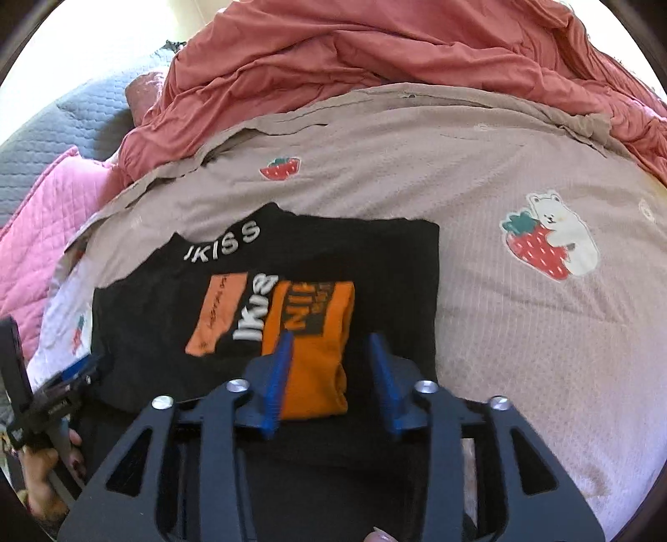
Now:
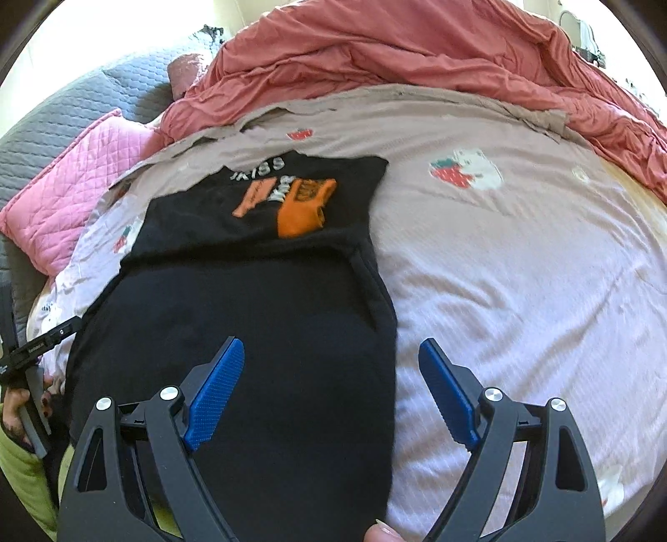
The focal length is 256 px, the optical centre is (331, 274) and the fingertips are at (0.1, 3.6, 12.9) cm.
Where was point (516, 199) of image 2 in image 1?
[615, 285]
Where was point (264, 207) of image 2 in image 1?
[229, 352]
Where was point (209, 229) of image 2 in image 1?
[158, 383]
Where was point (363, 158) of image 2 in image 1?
[389, 221]
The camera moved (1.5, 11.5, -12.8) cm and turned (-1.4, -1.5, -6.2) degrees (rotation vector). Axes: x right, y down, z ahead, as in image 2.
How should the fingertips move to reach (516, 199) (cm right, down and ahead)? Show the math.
In image 1: (615, 285)
Lens distortion: too large to triangulate
Depth ≈ 22.4 cm
Right of the camera ≈ 20.8 cm
Down from the camera ≈ -8.4 cm
From the fingertips = (right, down, depth) − fingertips = (20.8, -8.4, 22.4) − (0.1, 3.6, 12.9) = (20.7, -12.0, 9.5) cm
Between the fingers? no
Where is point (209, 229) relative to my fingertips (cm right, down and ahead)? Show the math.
In image 1: (158, 383)
Lens distortion: too large to triangulate
Depth ≈ 27.8 cm
Right of the camera ≈ -14.6 cm
Down from the camera ≈ -5.3 cm
From the fingertips = (right, down, depth) − fingertips = (-14.6, -5.3, 27.8) − (0.1, 3.6, 12.9) = (-14.7, -8.9, 14.9) cm
Between the fingers? no
